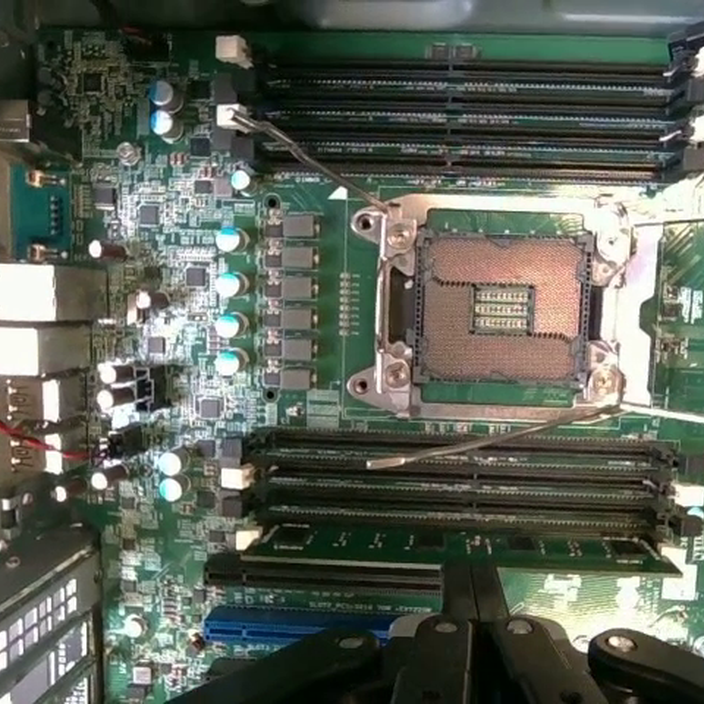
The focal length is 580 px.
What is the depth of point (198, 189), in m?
0.197
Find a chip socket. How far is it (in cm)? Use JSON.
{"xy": [503, 301], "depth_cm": 19.7}
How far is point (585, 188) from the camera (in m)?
0.194
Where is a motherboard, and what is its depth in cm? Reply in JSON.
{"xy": [618, 242], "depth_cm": 19.0}
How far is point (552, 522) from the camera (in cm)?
20.5
